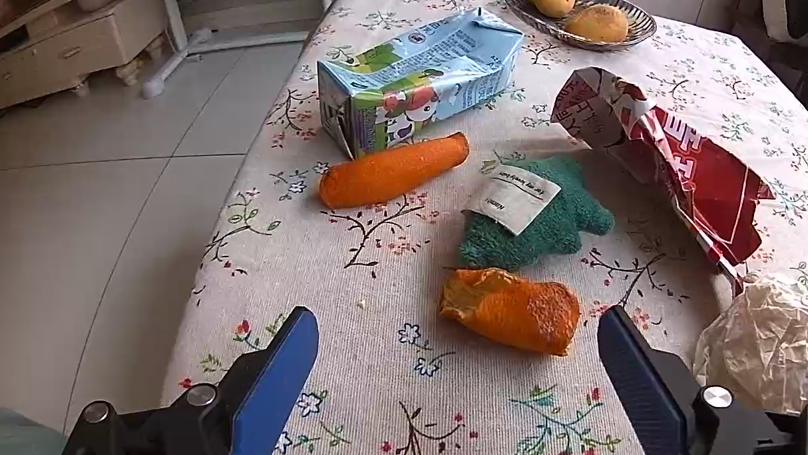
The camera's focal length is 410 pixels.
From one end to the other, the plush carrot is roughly 7.7 centimetres.
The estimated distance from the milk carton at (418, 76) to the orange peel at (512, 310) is 13.1 centimetres.
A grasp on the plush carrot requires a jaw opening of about 2.3 centimetres.
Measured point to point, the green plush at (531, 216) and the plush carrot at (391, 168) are 6.9 centimetres apart.
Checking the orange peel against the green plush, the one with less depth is the orange peel.
